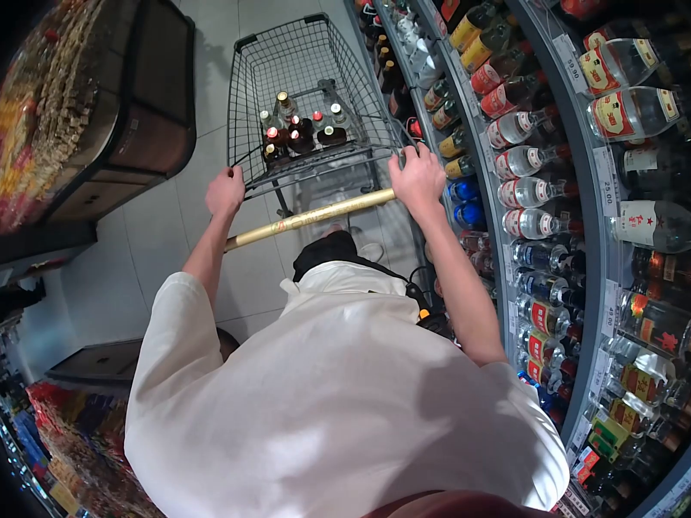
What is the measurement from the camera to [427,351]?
1.060 feet

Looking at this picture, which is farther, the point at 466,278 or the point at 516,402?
the point at 466,278

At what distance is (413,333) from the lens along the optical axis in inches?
14.42

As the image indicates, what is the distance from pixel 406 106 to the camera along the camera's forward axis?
1.032 m

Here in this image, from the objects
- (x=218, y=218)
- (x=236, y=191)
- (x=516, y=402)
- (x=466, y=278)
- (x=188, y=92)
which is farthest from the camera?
(x=188, y=92)

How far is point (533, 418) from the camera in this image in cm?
21.4

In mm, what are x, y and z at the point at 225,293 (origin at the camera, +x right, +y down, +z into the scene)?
(-728, 203, 1483)

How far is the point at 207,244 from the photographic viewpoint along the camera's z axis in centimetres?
43.4

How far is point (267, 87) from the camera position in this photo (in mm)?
914

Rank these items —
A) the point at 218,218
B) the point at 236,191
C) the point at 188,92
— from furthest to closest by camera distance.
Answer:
1. the point at 188,92
2. the point at 236,191
3. the point at 218,218

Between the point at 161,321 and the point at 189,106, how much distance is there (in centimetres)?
167.2

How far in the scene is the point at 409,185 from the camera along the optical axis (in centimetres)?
47.9

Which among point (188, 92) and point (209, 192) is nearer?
point (209, 192)

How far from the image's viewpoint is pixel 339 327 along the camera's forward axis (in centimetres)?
31.9

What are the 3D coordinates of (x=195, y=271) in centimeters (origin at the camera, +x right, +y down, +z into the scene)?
(-24.2, 1.9, 38.0)

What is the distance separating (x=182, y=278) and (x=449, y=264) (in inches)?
15.97

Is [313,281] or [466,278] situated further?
[313,281]

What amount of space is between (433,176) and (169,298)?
0.473m

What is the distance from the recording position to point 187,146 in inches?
50.68

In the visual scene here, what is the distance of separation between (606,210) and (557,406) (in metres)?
0.634

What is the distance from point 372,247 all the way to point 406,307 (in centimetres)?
98.8

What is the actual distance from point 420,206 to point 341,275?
0.210 meters

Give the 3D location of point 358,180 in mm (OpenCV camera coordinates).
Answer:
(67, -420, 1387)
